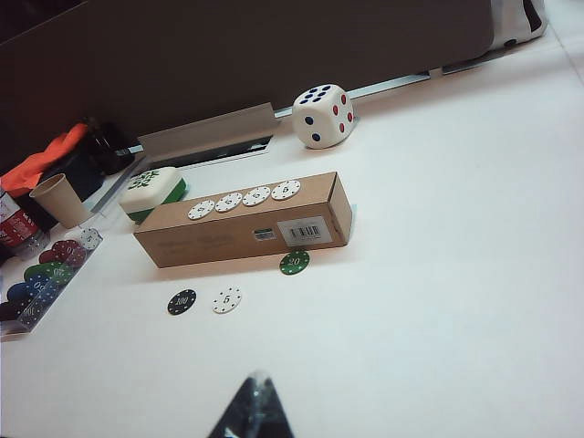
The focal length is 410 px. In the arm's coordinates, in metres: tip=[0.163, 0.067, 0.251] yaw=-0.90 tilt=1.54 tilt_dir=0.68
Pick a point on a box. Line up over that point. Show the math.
Box: pixel (246, 224)
Where the gripper would land: below the picture
Error right in the picture ≈ -0.133 m
Error up in the picture ≈ 0.365 m
Picture right, in the arm's axes = (cos(yaw), sin(yaw)) = (cos(-0.90), sin(-0.90)) = (0.622, -0.783)
Picture up, in the arm's axes = (-sin(yaw), cos(yaw)) = (0.783, 0.622)
Move = error right × picture right + error up × picture up = -0.133 × (0.622, -0.783) + 0.365 × (0.783, 0.622) = (0.203, 0.331) m
New position = tip + move = (0.163, 0.067) + (0.203, 0.331) = (0.366, 0.398) m
Length of the move = √(0.203² + 0.331²) = 0.388 m
Lined up to begin with (within 0.02 m)? 0.388 ≥ 0.02, so no
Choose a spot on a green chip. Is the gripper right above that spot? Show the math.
Green chip: pixel (293, 263)
Where the gripper would land: below the picture
Error right in the picture ≈ -0.092 m
Error up in the picture ≈ 0.332 m
Picture right, in the arm's axes = (cos(yaw), sin(yaw)) = (cos(-0.90), sin(-0.90)) = (0.622, -0.783)
Picture up, in the arm's axes = (-sin(yaw), cos(yaw)) = (0.783, 0.622)
Move = error right × picture right + error up × picture up = -0.092 × (0.622, -0.783) + 0.332 × (0.783, 0.622) = (0.203, 0.279) m
New position = tip + move = (0.163, 0.067) + (0.203, 0.279) = (0.366, 0.346) m
Length of the move = √(0.203² + 0.279²) = 0.345 m
Lined up (within 0.02 m)? 0.345 ≥ 0.02, so no
